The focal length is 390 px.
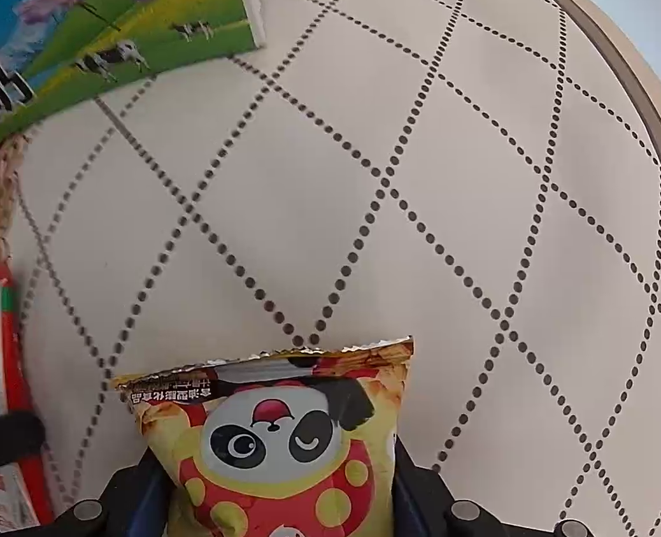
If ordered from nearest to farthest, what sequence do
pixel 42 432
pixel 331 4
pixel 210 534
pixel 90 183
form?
pixel 210 534 < pixel 42 432 < pixel 90 183 < pixel 331 4

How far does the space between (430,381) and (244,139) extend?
10.8cm

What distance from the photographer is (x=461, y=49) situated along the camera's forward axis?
0.16 meters

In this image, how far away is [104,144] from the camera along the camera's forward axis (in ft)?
0.49

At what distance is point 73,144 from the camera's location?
153mm

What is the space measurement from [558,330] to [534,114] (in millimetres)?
92

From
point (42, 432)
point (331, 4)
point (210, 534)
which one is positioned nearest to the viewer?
point (210, 534)

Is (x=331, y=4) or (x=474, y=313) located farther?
(x=331, y=4)

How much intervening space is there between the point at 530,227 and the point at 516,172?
0.02 m

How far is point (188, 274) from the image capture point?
0.420 ft

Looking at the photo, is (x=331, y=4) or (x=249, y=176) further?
(x=331, y=4)

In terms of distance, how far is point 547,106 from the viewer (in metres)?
0.15

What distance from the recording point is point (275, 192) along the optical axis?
13.5cm

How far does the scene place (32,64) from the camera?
13.3cm

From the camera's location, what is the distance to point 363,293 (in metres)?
0.12

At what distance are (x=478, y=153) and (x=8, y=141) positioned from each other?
0.24 metres

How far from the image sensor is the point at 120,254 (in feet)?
0.43

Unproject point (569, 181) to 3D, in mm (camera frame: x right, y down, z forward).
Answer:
(96, -38, 135)

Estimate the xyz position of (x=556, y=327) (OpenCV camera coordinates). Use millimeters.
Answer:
(79, 17, 118)

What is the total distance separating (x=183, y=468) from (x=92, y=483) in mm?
77

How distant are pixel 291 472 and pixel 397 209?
9.0 centimetres

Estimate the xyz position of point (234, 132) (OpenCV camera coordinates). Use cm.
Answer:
(-3.5, -5.4, 14.5)

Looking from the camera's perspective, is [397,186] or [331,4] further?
[331,4]
